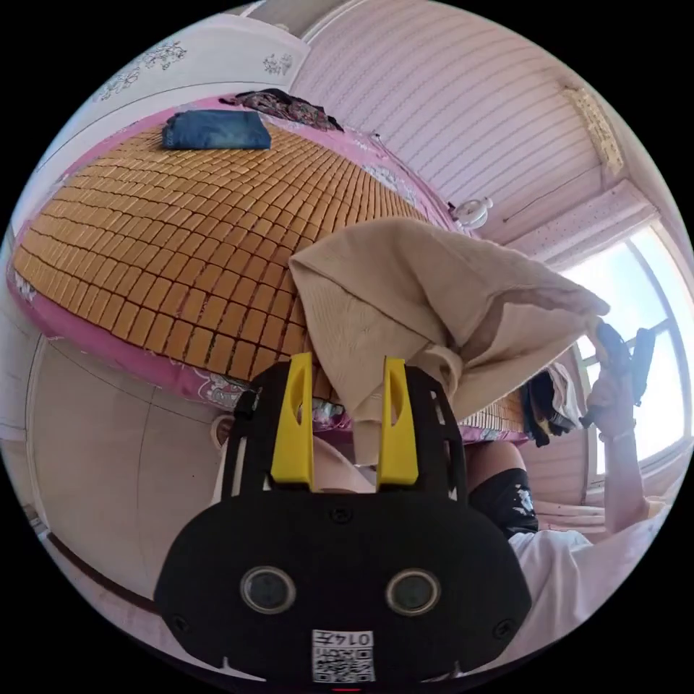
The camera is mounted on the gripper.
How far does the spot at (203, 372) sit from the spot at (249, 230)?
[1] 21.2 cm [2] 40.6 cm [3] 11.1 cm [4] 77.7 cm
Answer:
1
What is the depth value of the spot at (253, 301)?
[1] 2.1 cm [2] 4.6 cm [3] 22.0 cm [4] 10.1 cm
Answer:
3
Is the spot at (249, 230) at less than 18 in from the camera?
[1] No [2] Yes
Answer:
2
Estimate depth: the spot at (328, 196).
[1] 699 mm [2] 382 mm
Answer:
2
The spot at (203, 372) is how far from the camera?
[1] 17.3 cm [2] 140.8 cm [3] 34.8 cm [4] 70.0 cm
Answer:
1
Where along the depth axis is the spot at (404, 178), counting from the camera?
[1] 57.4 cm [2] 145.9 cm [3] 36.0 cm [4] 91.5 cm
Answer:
4
